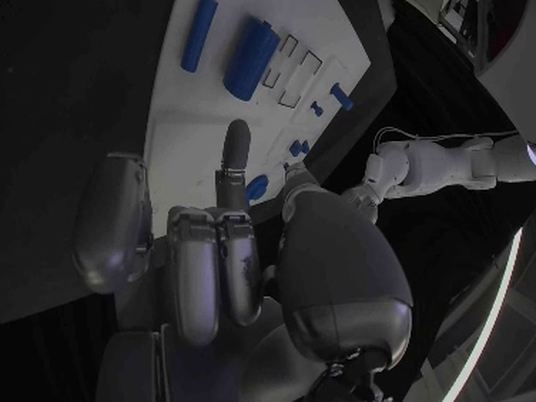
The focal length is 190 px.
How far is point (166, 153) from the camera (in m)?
0.19
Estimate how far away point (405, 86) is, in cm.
105.0
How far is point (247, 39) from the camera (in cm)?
14.7
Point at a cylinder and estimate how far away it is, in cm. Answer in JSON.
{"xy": [258, 54], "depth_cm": 15.3}
